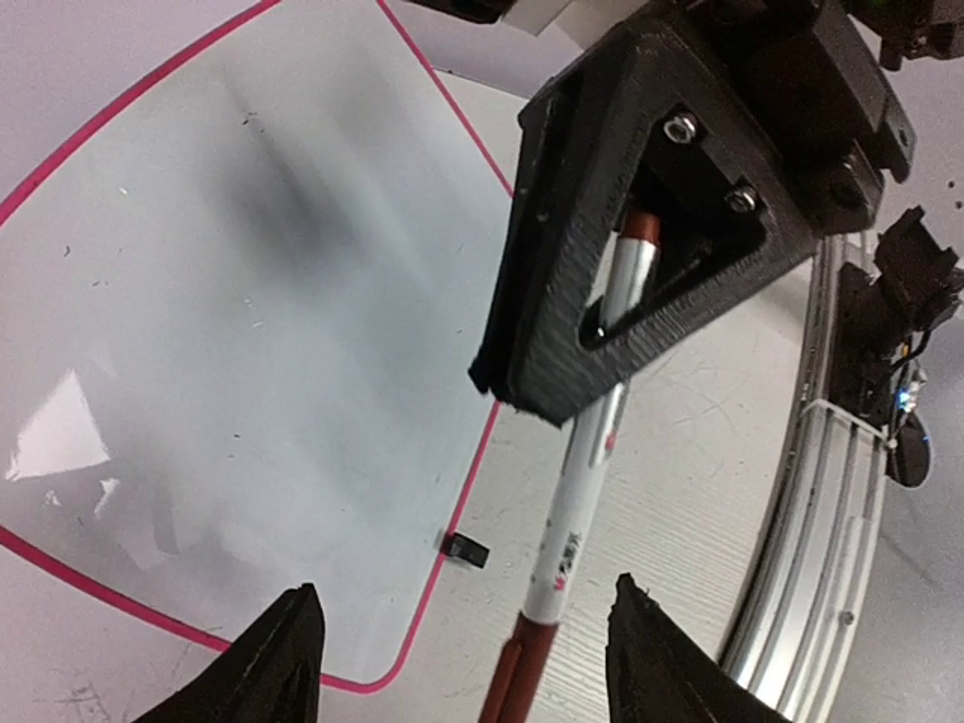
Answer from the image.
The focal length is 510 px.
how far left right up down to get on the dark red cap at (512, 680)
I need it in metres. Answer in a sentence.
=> You point straight at the dark red cap at (512, 680) after moving 0.010 meters to the right and 0.030 meters down.
